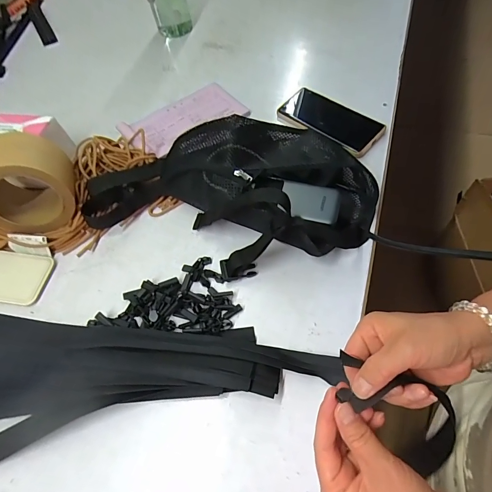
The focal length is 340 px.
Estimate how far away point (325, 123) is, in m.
0.528
